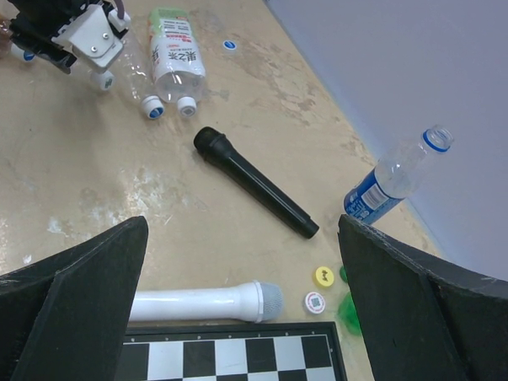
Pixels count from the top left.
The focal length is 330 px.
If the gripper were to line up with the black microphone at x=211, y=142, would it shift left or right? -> left
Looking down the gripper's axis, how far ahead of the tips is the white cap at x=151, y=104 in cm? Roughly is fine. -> 35
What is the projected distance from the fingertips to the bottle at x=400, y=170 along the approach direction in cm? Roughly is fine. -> 18
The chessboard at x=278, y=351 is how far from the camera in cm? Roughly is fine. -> 38
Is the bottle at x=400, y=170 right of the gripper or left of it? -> right
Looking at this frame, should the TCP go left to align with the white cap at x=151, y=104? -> yes
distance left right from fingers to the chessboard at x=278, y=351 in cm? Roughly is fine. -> right 4
